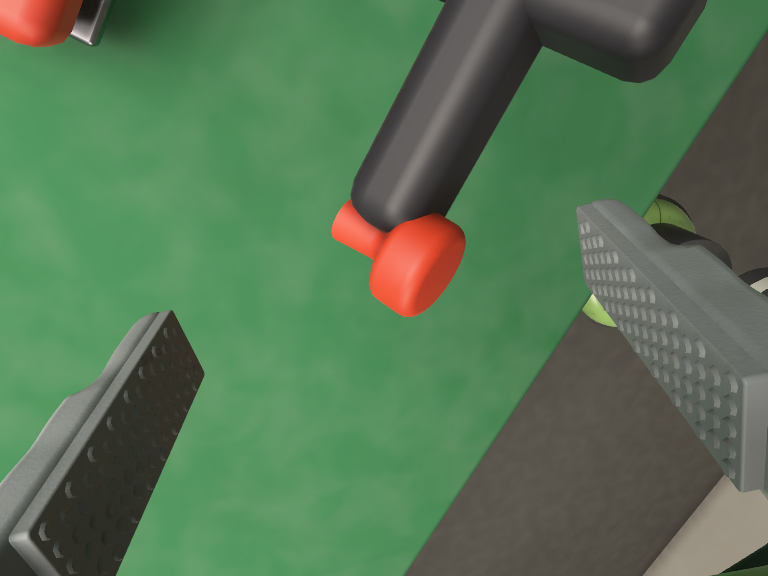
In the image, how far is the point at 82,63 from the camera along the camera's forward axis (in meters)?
0.302

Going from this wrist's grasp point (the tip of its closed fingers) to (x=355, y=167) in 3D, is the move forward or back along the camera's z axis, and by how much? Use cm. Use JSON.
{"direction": "forward", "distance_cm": 21.5}

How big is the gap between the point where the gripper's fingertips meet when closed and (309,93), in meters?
0.228

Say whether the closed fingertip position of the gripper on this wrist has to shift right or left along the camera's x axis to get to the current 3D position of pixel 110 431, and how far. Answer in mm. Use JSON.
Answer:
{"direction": "left", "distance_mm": 52}

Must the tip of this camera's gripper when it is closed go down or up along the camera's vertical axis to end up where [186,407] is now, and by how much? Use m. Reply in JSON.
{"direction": "down", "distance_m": 0.028}

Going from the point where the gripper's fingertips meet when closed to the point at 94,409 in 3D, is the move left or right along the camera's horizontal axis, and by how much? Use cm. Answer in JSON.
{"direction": "left", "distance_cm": 5.6}

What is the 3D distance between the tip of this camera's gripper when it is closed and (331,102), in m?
0.229

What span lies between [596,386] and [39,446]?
5.035 ft

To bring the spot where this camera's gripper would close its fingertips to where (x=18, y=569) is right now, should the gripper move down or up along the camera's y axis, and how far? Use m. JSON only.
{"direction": "down", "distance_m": 0.041}

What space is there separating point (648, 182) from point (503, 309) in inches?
5.65

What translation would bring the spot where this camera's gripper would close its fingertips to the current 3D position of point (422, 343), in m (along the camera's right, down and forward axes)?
(0.031, 0.040, 0.281)

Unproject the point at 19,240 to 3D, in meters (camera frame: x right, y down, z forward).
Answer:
(-0.213, -0.028, 0.328)

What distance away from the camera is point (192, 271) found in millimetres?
361

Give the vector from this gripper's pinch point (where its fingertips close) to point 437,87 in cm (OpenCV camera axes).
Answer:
(1.5, -5.2, -0.5)

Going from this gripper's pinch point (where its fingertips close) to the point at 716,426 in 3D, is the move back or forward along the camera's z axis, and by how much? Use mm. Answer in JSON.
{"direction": "back", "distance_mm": 61}

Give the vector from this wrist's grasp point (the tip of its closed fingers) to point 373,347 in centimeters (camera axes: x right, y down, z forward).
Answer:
(-0.6, 4.2, 27.1)

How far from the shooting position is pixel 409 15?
33.3 centimetres

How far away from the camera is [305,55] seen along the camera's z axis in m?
0.328

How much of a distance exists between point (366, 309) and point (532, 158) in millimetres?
157

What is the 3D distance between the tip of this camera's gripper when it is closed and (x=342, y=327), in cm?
26.1
